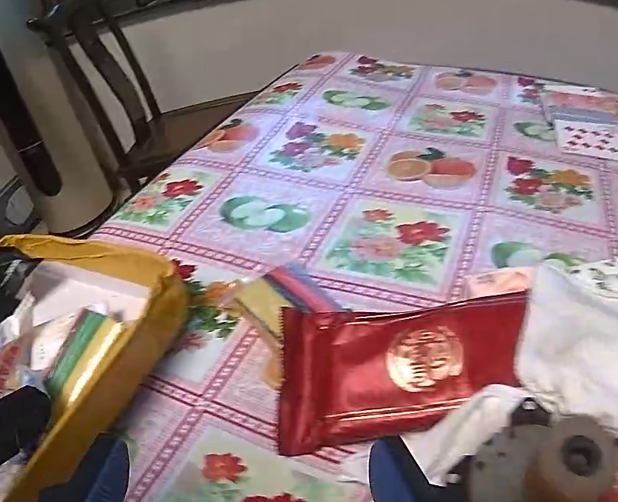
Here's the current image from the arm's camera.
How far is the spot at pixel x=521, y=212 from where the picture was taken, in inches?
15 inches
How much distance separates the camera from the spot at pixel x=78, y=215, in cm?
194 centimetres
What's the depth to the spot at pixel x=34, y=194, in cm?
183 centimetres
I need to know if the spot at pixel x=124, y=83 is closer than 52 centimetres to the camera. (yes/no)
no
